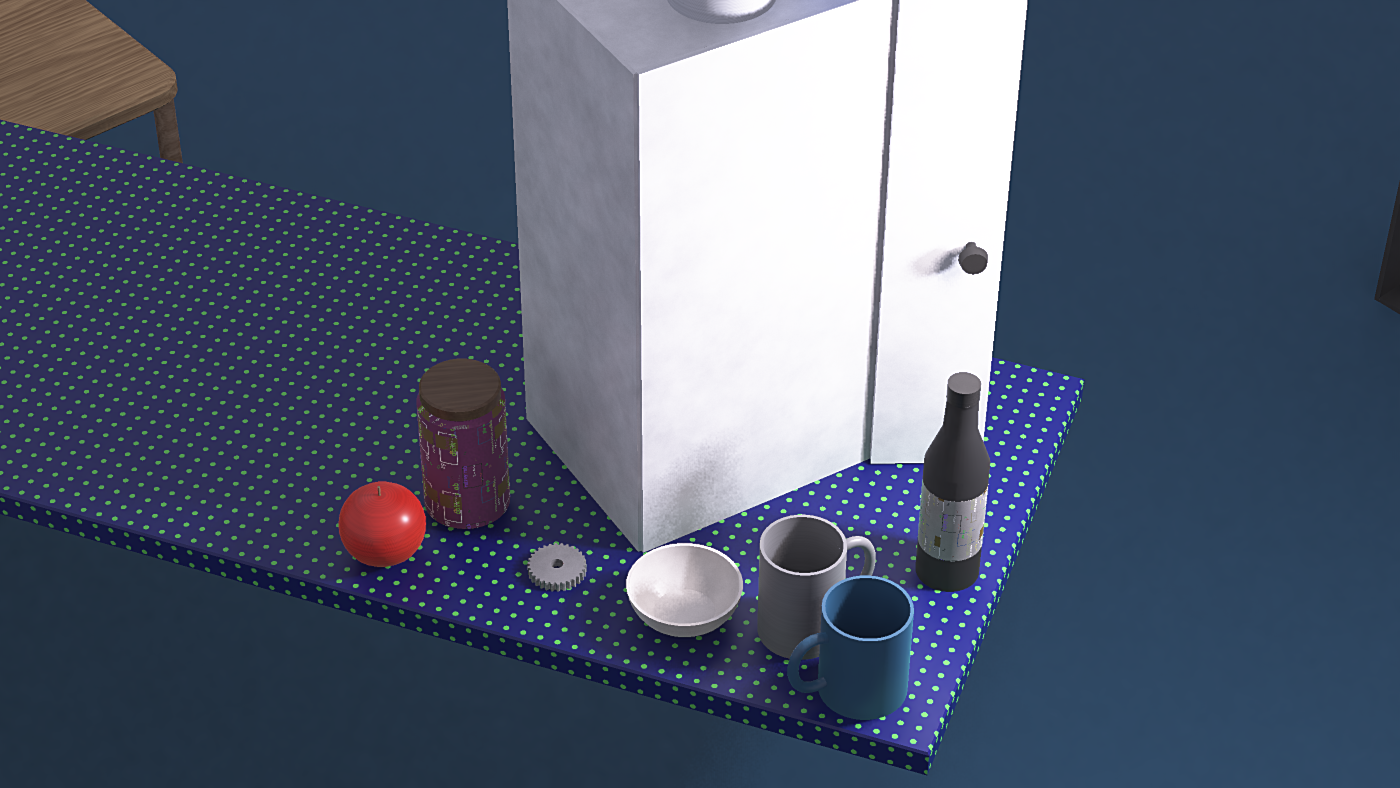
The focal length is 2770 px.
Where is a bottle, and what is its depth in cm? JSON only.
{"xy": [954, 493], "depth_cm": 249.3}
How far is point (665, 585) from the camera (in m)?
2.57
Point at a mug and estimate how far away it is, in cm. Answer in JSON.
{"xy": [800, 578], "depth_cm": 244.0}
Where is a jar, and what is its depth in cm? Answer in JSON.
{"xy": [463, 443], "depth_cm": 255.4}
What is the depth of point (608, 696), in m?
3.38
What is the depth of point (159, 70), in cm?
358.0
